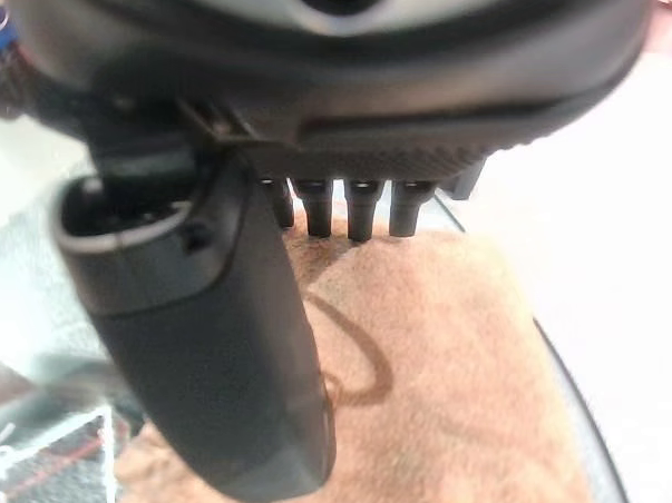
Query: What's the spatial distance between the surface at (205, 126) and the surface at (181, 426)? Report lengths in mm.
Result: ~59 mm
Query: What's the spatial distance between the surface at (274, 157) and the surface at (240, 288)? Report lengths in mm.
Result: ~29 mm
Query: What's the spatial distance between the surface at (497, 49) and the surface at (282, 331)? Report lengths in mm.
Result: ~65 mm
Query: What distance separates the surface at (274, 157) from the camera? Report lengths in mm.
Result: ~72 mm
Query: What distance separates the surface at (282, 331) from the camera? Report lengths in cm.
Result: ~7.5 cm
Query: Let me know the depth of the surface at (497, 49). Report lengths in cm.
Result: ~5.1 cm
